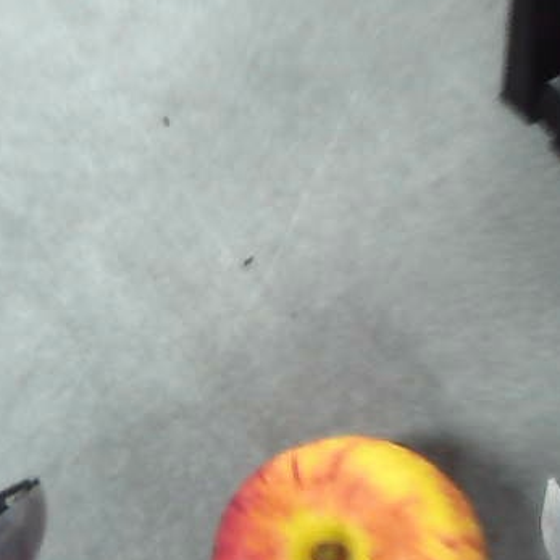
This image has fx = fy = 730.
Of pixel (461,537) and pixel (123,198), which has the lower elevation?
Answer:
Pixel (123,198) is lower.
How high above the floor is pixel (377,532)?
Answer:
It's 64 mm up.
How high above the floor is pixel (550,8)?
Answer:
Its height is 53 mm.
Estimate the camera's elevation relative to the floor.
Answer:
It's 240 mm up.
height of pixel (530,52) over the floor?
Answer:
Its height is 36 mm.
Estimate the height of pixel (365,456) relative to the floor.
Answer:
Its height is 59 mm.
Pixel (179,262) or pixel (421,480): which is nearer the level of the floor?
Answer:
Pixel (179,262) is lower.
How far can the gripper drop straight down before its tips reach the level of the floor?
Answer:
The drop is 107 mm.
